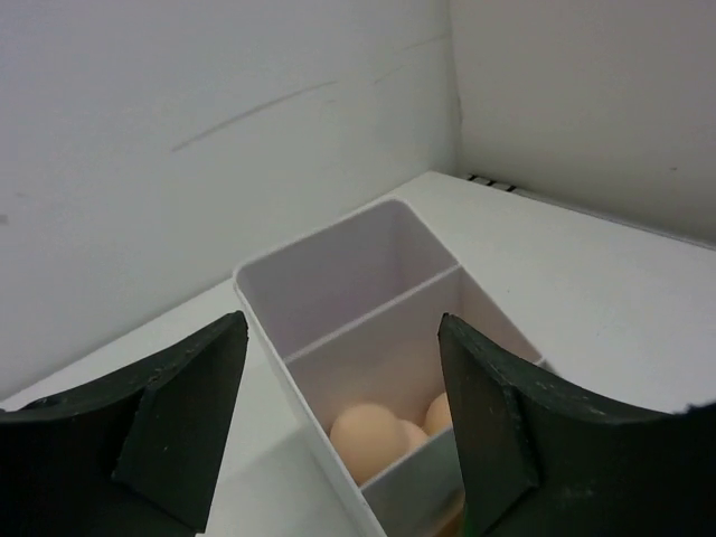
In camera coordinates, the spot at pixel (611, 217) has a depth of 45.4 cm.
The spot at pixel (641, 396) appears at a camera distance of 25.9 cm.
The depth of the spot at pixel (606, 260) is 36.5 cm.
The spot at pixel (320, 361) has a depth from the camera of 17.9 cm.
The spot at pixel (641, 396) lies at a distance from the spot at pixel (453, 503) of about 14.8 cm.
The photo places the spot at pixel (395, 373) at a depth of 21.0 cm.
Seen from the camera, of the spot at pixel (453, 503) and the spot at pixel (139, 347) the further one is the spot at pixel (139, 347).
